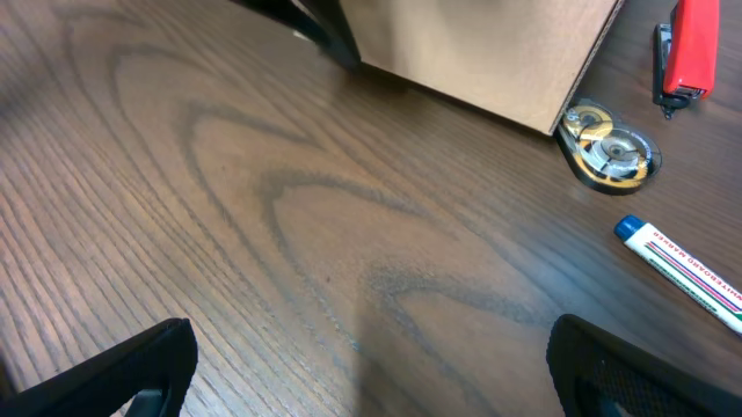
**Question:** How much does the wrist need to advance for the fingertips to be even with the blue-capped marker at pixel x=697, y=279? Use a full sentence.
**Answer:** The approach depth from the fingertips to the blue-capped marker at pixel x=697, y=279 is about 7.8 centimetres.

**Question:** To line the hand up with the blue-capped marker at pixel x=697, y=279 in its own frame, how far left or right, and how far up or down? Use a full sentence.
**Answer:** The sideways and vertical offset from the gripper's axis to the blue-capped marker at pixel x=697, y=279 is 15.8 centimetres to the right and 3.5 centimetres down.

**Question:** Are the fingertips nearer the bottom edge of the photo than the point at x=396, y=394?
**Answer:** No.

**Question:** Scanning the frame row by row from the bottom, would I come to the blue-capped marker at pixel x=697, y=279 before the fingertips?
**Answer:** No.

